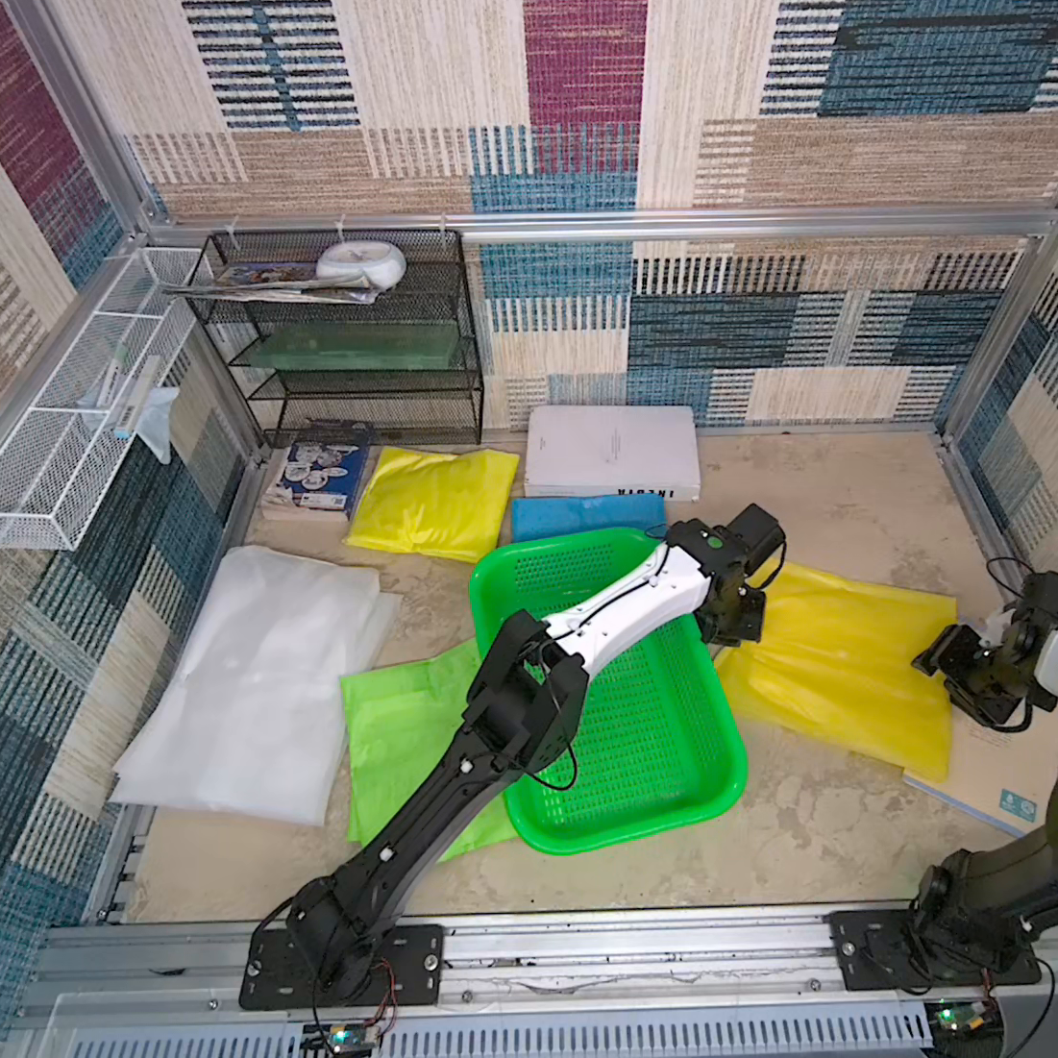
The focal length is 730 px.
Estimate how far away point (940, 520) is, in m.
1.126
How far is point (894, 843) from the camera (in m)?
0.824
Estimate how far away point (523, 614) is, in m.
0.658
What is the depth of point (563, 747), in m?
0.656
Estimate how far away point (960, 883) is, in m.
0.650
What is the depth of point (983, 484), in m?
1.193
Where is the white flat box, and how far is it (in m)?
(571, 450), 1.161 m
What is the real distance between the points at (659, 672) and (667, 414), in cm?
45.9
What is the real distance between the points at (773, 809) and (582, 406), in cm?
67.6
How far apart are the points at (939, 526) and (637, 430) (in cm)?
48.8
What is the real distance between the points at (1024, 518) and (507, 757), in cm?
87.2
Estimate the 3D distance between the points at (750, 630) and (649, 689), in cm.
15.1
